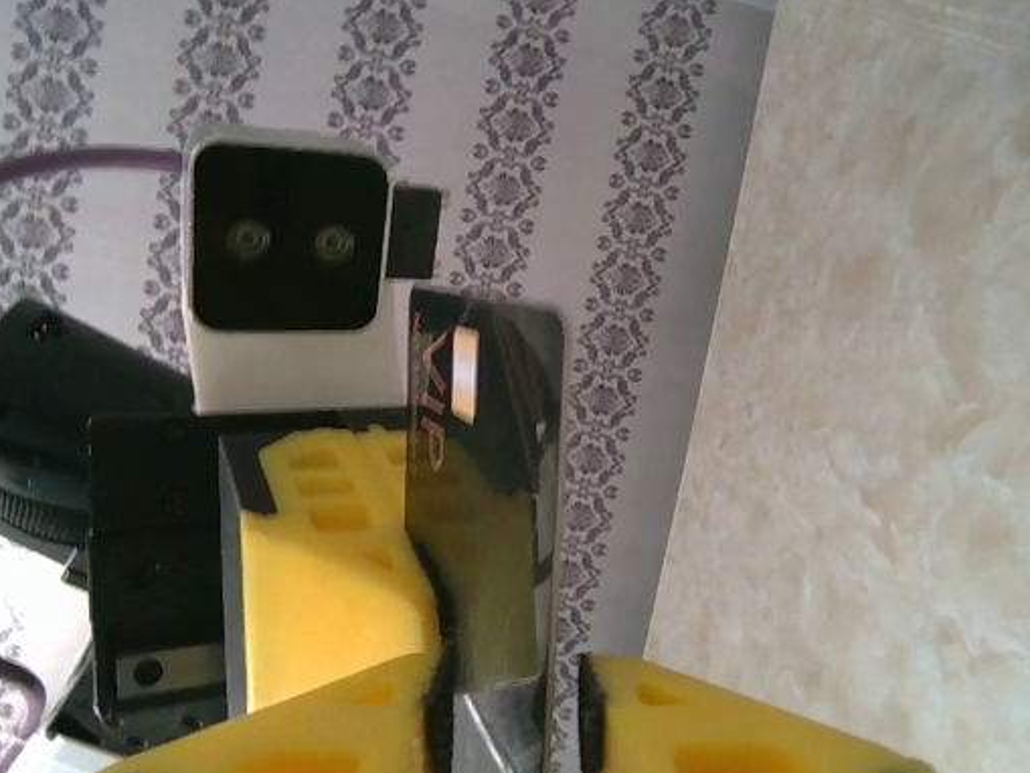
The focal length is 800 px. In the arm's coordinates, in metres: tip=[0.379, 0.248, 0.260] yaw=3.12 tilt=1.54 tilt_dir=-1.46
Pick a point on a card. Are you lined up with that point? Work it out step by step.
Card: pixel (482, 484)
Spot straight below the gripper: (524, 692)
Gap right in the picture: about 0.017 m, ignoring height (the point only appears left of the landing spot because of the viewpoint)
Gap up in the picture: about 0.016 m
Picture right, in the arm's axes = (cos(yaw), sin(yaw)) = (cos(3.12), sin(3.12)) = (-1.000, 0.022)
Picture up, in the arm's axes = (-sin(yaw), cos(yaw)) = (-0.022, -1.000)
Move = gap right * picture right + gap up * picture up = 0.017 * (-1.000, 0.022) + 0.016 * (-0.022, -1.000) = (-0.017, -0.016) m
New position = tip + move = (0.379, 0.248) + (-0.017, -0.016) = (0.362, 0.232) m
Length of the move = sqrt((-0.017)^2 + (-0.016)^2) = 0.023 m
Lined up (within 0.02 m)? 0.023 >= 0.02, so no
